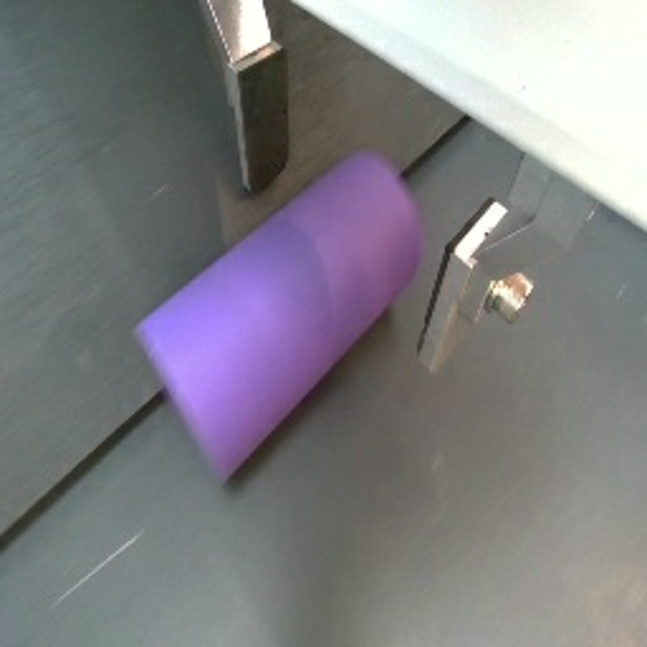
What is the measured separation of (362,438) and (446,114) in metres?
0.157

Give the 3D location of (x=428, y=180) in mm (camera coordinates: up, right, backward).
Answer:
(62, 64, -225)

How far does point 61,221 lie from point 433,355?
134mm

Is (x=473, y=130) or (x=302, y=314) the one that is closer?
(x=302, y=314)

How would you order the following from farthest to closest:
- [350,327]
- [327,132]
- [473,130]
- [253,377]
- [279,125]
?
[473,130], [327,132], [279,125], [350,327], [253,377]

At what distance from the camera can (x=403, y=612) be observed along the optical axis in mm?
130

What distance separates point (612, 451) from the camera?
0.508 ft

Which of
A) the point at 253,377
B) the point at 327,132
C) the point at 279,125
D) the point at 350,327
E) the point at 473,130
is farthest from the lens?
the point at 473,130

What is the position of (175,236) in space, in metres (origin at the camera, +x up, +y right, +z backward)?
(0.027, -0.056, -0.157)

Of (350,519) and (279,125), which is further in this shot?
(279,125)

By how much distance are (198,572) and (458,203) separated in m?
0.184

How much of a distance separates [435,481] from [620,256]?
0.141 meters

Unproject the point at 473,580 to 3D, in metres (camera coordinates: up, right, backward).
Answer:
(-0.065, 0.054, -0.135)

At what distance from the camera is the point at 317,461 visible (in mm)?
153

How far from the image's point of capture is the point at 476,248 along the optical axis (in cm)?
10.9

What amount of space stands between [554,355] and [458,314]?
0.269 ft

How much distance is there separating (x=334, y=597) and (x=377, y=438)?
0.153 feet

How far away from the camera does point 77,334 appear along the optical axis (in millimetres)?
142

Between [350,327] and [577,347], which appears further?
[577,347]

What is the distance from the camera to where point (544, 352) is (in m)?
0.175

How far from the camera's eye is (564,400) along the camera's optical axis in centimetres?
16.4

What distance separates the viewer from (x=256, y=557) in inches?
5.42

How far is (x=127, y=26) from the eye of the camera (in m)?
0.144
